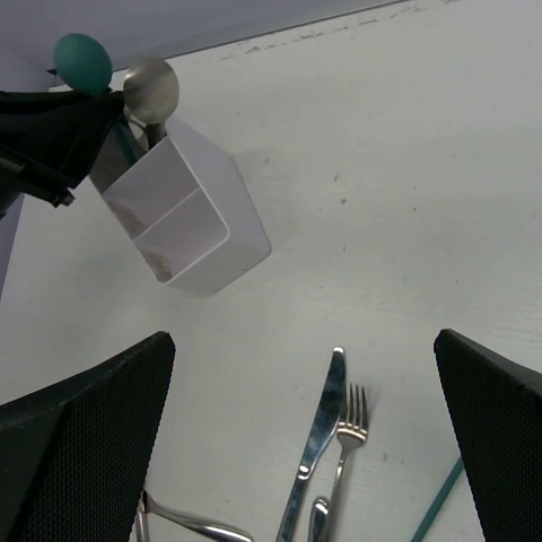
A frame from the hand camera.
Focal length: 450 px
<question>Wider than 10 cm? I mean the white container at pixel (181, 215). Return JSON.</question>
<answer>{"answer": true}</answer>
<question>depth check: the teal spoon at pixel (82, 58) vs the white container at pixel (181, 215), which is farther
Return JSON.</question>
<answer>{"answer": "white container"}</answer>
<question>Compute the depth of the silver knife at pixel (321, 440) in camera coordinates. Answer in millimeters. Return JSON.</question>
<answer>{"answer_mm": 393}</answer>
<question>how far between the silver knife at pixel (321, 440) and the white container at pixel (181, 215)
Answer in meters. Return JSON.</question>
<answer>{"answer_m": 0.243}</answer>
